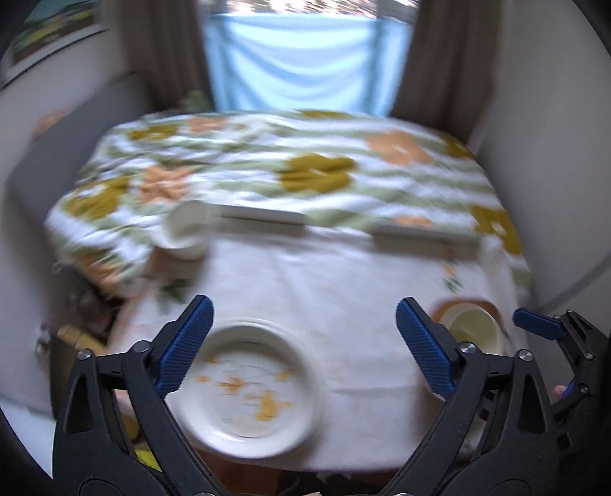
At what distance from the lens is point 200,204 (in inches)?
15.08

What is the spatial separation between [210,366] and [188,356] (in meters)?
0.208

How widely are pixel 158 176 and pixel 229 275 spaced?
0.682 m

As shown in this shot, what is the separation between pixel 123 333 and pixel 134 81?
4.712 feet

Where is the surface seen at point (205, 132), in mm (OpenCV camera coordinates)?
(-472, -473, 954)

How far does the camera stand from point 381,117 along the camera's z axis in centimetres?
111.1

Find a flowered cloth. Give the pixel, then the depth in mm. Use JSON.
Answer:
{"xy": [305, 168], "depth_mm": 801}

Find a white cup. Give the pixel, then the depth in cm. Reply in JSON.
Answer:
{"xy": [187, 228], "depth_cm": 39.5}

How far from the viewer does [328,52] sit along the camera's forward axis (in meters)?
1.035

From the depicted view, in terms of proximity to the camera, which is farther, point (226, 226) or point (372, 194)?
point (372, 194)

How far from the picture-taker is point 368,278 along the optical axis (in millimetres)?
353

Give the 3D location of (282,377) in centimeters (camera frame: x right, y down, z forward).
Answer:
(-3.0, 17.3, 24.4)

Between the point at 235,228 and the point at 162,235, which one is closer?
the point at 162,235

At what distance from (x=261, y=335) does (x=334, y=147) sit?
2.650 feet

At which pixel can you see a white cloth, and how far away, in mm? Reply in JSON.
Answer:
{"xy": [343, 289], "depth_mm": 341}

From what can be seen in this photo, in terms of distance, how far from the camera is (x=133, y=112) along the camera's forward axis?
94.5 centimetres

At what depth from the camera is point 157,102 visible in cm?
113.0

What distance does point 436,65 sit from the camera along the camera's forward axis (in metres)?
0.837

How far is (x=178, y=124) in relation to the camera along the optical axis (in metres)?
0.990

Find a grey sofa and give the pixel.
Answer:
(76, 126)

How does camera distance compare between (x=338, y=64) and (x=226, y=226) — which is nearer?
(x=226, y=226)
